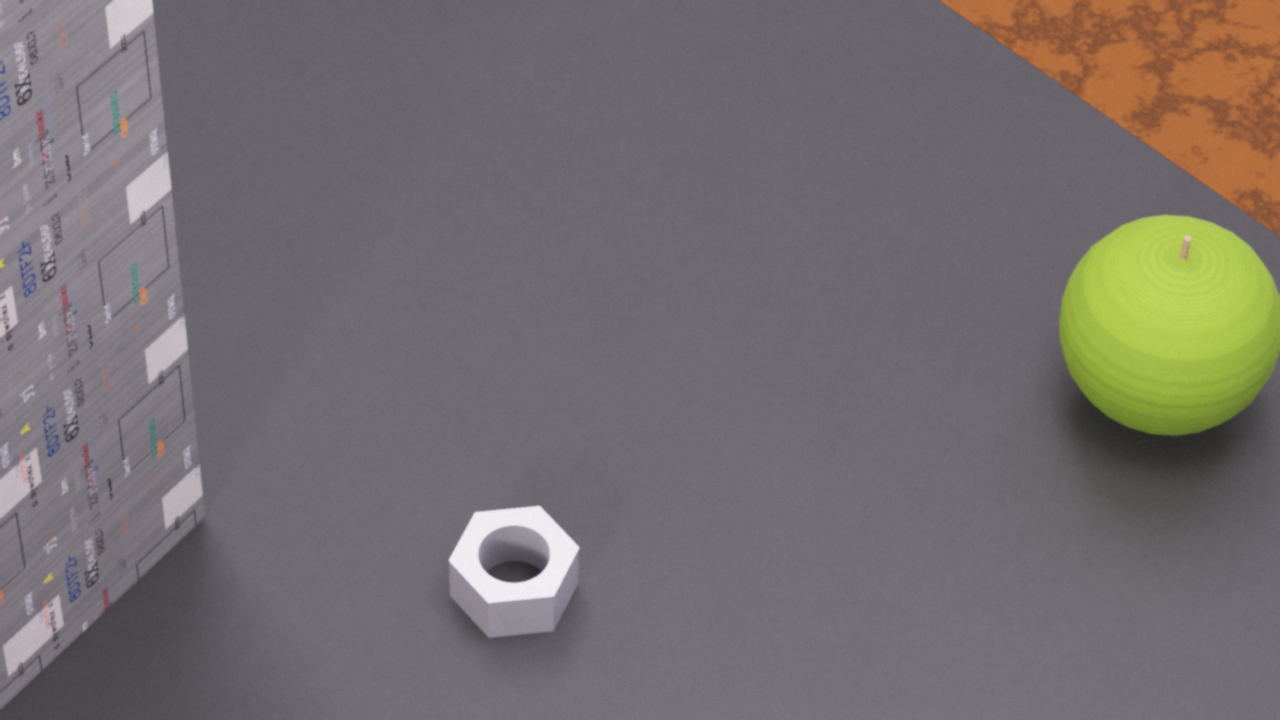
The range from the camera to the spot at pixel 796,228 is 1.47 metres.
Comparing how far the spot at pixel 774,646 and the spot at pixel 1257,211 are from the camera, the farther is the spot at pixel 1257,211.
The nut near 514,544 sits 1.36 metres from the camera.
